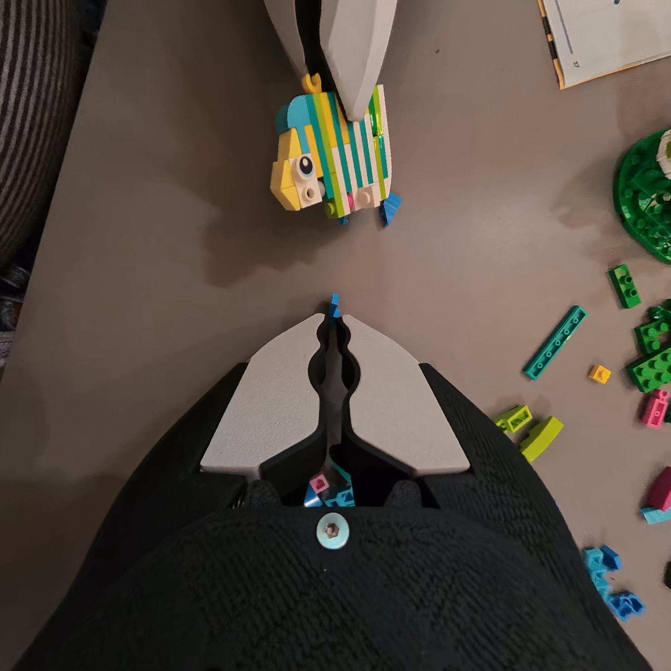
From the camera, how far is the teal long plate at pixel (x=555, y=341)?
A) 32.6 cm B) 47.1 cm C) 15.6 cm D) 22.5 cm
C
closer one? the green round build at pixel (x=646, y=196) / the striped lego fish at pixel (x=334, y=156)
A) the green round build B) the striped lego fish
B
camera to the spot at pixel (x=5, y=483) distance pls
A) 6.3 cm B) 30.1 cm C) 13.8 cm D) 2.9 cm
C
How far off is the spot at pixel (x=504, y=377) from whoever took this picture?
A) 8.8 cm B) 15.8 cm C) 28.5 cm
B
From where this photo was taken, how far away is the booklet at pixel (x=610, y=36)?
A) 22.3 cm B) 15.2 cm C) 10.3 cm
B
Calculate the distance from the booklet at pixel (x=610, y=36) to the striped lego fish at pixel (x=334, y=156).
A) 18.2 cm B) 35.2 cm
A
